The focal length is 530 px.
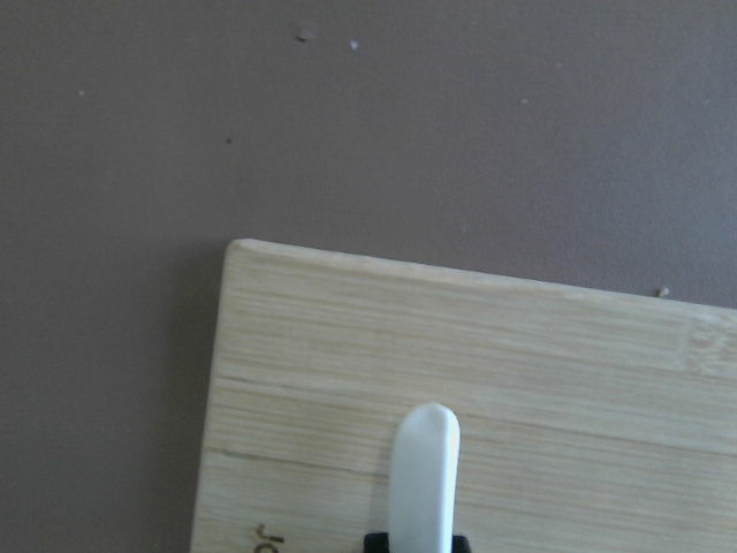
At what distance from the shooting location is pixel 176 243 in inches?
6.85

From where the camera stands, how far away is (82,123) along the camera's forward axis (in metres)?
0.172

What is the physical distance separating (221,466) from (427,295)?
0.081 m

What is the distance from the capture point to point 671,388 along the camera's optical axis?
15.5 centimetres

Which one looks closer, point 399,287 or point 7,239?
point 399,287

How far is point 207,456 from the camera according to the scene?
0.528ft

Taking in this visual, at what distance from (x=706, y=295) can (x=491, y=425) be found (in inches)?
3.22

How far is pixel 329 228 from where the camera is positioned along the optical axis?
172 millimetres

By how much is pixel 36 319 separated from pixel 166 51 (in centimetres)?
9.8

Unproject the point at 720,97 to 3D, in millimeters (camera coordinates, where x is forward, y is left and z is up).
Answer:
(164, -109, 55)

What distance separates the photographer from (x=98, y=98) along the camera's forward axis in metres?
0.171

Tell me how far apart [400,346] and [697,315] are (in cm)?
8.6

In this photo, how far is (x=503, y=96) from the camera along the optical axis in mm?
167

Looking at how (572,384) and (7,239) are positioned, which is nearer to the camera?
(572,384)

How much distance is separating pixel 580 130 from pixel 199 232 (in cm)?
12.6

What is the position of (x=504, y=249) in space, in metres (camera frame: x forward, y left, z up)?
(0.170, -0.043, 0.008)

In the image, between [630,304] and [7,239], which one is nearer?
[630,304]

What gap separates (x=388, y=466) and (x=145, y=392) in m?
0.085

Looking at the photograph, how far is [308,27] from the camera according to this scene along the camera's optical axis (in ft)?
0.548

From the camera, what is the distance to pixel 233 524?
16.3 centimetres

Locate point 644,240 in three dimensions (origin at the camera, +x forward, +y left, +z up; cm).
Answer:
(16.9, -8.7, 1.1)
